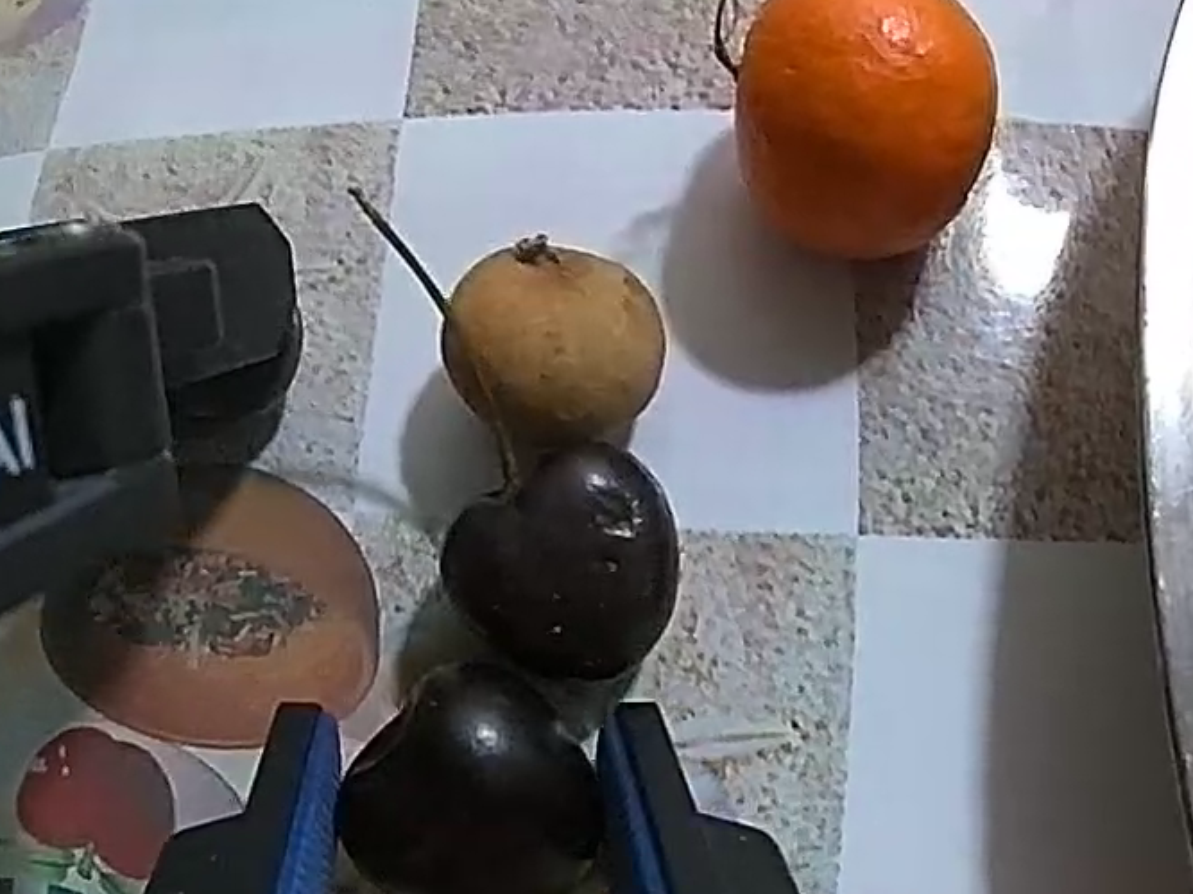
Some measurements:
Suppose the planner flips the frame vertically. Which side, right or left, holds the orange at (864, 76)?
Right.
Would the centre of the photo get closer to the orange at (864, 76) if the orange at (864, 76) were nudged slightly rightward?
No.
